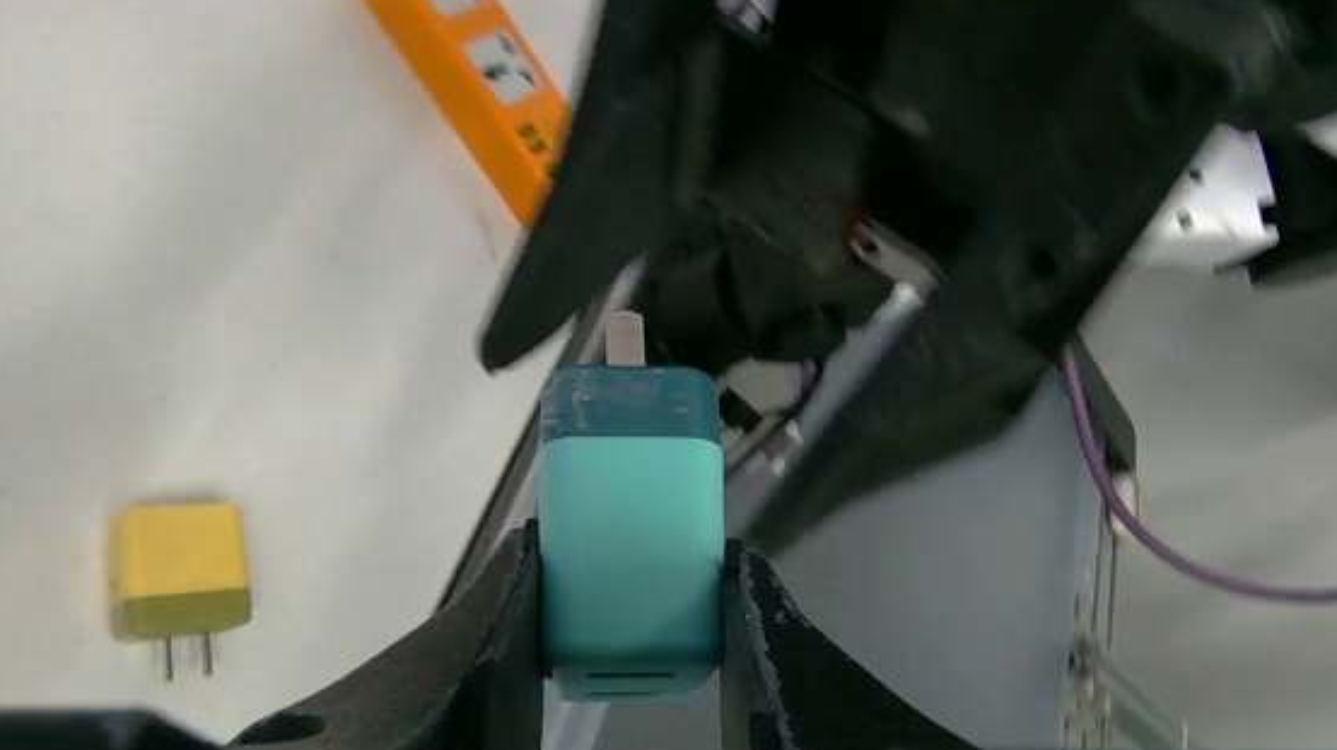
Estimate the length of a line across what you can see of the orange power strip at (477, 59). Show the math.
True span ≈ 5.6 cm
Edge pixels: (431, 91), (518, 31)
Span in pixels = √((518 − 431)² + (91 − 31)²) = 106 px
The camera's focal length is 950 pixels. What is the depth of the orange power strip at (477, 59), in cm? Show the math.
Depth = focal length × true span ÷ span in pixels = 950 × 5.6 ÷ 106 = 50.2 cm
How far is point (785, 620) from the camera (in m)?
0.11
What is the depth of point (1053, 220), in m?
0.15
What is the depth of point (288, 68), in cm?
42.6
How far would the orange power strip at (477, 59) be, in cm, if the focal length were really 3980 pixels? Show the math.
Depth = focal length × true span ÷ span in pixels = 3980 × 5.6 ÷ 106 = 210.3 cm
